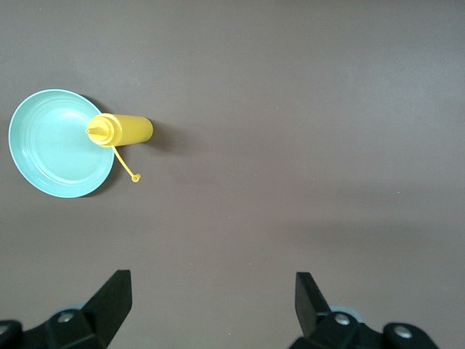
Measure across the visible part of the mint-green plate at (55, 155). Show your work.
Physical size ≈ 19.9 cm
Opposite edges: (42, 90), (76, 196)
Size in pixels = √((76 − 42)² + (196 − 90)²) = 111 px
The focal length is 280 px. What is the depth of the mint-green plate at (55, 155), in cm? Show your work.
Distance from the camera = focal length × physical size ÷ size in pixels = 280 × 19.9 ÷ 111 = 50.2 cm
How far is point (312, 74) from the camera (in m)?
0.491
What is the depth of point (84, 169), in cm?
53.7
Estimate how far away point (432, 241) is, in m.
0.537
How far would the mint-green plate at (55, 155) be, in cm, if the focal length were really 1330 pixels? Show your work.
Distance from the camera = focal length × physical size ÷ size in pixels = 1330 × 19.9 ÷ 111 = 238.4 cm
